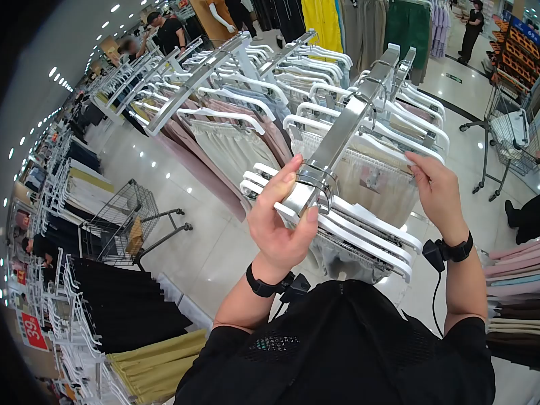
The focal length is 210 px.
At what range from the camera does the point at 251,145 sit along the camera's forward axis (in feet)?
1.848

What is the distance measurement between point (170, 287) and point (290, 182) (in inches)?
79.61

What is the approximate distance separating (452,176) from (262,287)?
365 millimetres

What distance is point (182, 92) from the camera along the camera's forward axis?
0.423 metres

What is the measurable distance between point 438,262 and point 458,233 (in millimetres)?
72

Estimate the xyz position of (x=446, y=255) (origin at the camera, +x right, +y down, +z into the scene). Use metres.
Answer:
(0.310, 0.095, 0.260)

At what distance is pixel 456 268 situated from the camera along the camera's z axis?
9.85 inches

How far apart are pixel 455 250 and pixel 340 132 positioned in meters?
0.287

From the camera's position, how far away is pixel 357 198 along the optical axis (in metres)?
0.523

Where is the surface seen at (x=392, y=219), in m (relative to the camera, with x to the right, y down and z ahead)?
(0.335, 0.047, 0.497)

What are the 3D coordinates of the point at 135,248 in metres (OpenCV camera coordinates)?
(-1.202, 0.386, 1.512)

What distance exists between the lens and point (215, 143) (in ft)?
2.220

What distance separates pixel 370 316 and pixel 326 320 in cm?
7.2

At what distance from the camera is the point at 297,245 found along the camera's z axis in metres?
0.244

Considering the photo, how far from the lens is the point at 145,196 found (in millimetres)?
1579

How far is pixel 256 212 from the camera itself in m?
0.229

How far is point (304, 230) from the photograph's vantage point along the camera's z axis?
231 mm

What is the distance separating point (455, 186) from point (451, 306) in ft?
0.867
